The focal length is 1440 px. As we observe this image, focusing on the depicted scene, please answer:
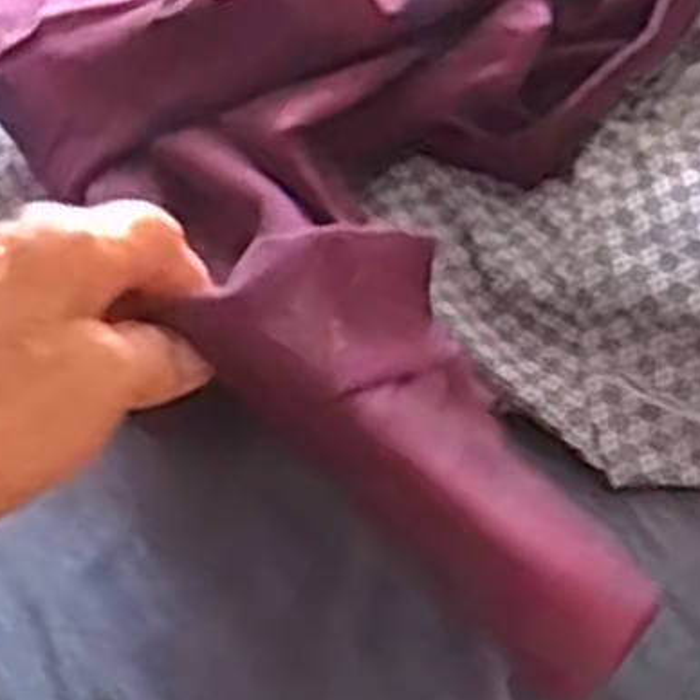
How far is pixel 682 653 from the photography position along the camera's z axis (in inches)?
20.34

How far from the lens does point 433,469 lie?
43.5 cm

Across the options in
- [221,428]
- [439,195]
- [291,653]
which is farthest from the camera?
[439,195]

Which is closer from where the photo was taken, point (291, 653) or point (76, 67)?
point (291, 653)

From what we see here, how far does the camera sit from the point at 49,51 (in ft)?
1.958

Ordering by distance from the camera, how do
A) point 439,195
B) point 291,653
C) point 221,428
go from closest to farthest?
1. point 291,653
2. point 221,428
3. point 439,195

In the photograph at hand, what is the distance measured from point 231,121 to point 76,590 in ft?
0.606

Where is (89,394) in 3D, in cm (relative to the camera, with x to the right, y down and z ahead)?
(-6.8, 1.1, 37.3)

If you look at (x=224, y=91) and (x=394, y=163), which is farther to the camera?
(x=394, y=163)

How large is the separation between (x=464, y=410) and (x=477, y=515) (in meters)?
0.051

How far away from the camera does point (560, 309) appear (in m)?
0.571

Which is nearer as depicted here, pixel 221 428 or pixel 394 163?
pixel 221 428

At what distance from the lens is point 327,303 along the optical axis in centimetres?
43.3

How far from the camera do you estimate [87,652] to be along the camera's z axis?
1.624ft

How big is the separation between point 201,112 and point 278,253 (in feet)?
0.489

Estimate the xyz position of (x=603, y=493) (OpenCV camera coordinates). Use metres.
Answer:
(0.094, 0.054, 0.545)

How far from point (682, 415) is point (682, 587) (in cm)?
6.4

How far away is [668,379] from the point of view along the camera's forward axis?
56.1 cm

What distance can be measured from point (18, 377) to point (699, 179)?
31.3 cm

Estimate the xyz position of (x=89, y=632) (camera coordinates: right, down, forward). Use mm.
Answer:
(-93, 101, 501)

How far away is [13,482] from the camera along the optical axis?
1.194 ft

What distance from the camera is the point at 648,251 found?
56.2 cm

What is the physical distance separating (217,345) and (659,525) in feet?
0.692
